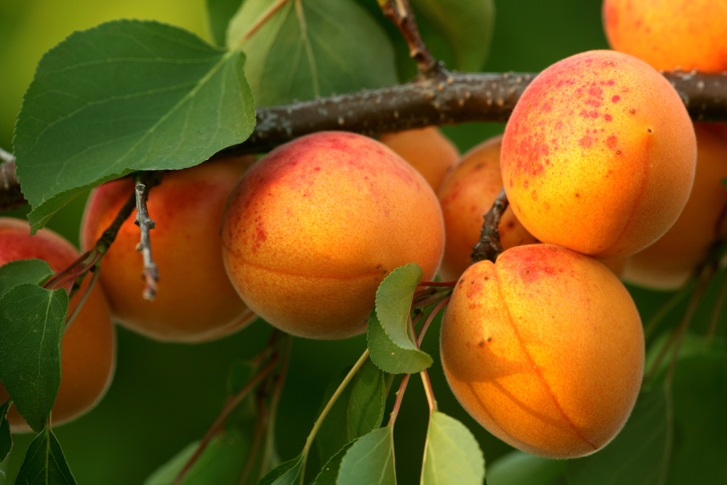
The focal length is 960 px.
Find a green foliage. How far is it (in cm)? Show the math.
Position in the image: (125, 110)
Edges: (14, 149), (243, 62)
Span in pixels = sqrt((243 - 14)^2 + (149 - 62)^2) = 245 px
Physical span ≈ 5.9 cm
Distance from the camera = focal length * physical span / span in pixels = 960 * 5.9 / 245 = 23.1 cm
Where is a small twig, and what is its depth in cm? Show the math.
Position in the image: (145, 227)
Edges: (142, 171), (151, 299)
Span in pixels = sqrt((151 - 142)^2 + (299 - 171)^2) = 128 px
Physical span ≈ 2.6 cm
Distance from the camera = focal length * physical span / span in pixels = 960 * 2.6 / 128 = 19.5 cm
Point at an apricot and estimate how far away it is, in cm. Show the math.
Position in the image: (327, 232)
Edges: (235, 284), (423, 177)
Span in pixels = sqrt((423 - 235)^2 + (284 - 177)^2) = 216 px
Physical span ≈ 4.8 cm
Distance from the camera = focal length * physical span / span in pixels = 960 * 4.8 / 216 = 21.3 cm
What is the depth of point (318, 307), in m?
0.212
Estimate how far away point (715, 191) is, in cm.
26.1
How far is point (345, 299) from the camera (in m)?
0.211
